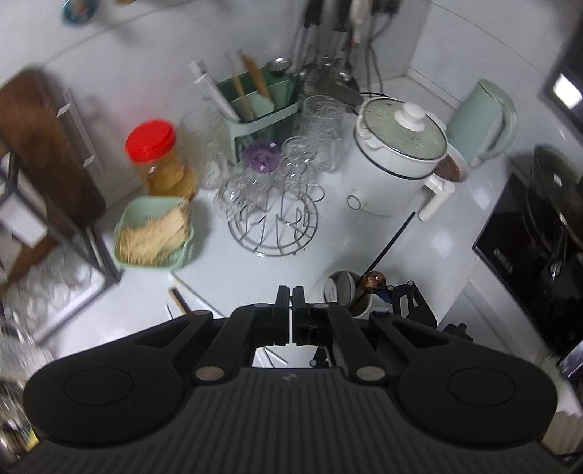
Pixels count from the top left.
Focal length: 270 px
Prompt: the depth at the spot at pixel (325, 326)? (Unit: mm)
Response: 104 millimetres

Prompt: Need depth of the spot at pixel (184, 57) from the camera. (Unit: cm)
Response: 37.6 centimetres

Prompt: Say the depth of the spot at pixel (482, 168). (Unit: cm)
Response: 68.0 centimetres

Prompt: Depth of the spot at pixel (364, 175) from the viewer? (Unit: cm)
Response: 48.0 centimetres

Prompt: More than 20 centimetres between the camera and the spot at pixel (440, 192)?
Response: yes

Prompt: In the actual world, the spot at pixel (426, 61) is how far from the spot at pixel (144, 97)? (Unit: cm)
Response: 97.2 centimetres

